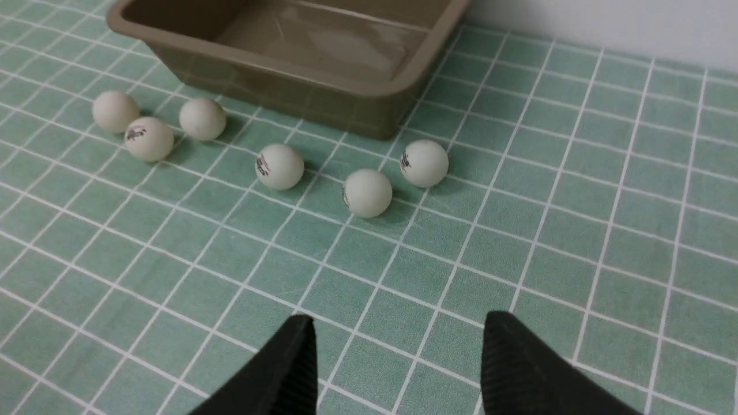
<question>Where along the depth axis is the surface at (414, 319), counting from the camera?</question>
<answer>The estimated depth of the surface at (414, 319) from the camera is 12.5 inches.</answer>
<question>The surface at (546, 340) and the surface at (188, 92): which of them is farther from the lens?</question>
<answer>Between the surface at (546, 340) and the surface at (188, 92), the greater distance from the camera belongs to the surface at (188, 92).</answer>
<question>Need depth of the surface at (500, 151) from the camera.</question>
<answer>The depth of the surface at (500, 151) is 14.5 inches.</answer>
<question>Of the two, the surface at (433, 96) and the surface at (30, 57), which is closest to the camera?</question>
<answer>Between the surface at (433, 96) and the surface at (30, 57), the one more in the foreground is the surface at (433, 96).</answer>
<question>Tell me how far into the scene the surface at (601, 40) sits, measured from the camera.</question>
<answer>The range from the camera to the surface at (601, 40) is 16.6 inches.</answer>
